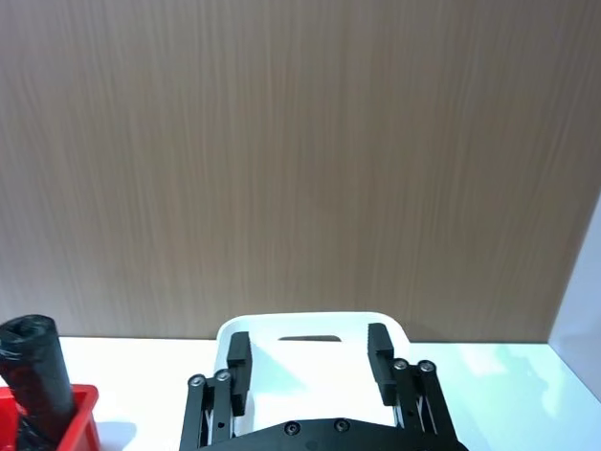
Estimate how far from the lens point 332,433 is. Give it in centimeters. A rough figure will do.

11 centimeters or so.

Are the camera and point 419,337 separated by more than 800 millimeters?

No.

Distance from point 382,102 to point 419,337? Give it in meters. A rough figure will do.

Best guess: 0.34 meters.

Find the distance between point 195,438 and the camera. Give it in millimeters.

That's 117 millimeters.

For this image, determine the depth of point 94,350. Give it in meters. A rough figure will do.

Somewhere near 0.53 meters.

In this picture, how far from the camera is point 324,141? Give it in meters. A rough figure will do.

Close to 0.43 meters.

